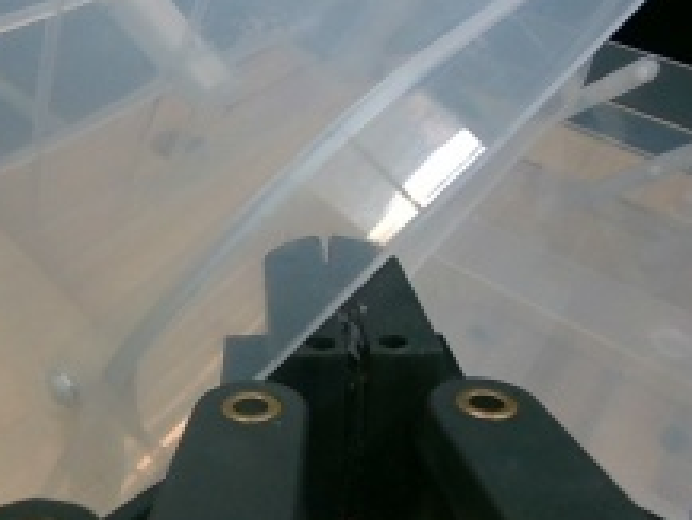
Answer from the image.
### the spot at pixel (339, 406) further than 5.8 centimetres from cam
yes

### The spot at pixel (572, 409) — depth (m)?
Approximately 0.380 metres.

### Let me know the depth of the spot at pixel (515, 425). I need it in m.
That's 0.075 metres.

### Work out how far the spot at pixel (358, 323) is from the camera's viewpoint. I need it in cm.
The camera is 9.8 centimetres from the spot at pixel (358, 323).

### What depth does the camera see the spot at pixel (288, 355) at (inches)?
Its depth is about 3.5 inches.

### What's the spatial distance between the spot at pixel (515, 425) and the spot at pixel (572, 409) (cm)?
~32.8 centimetres

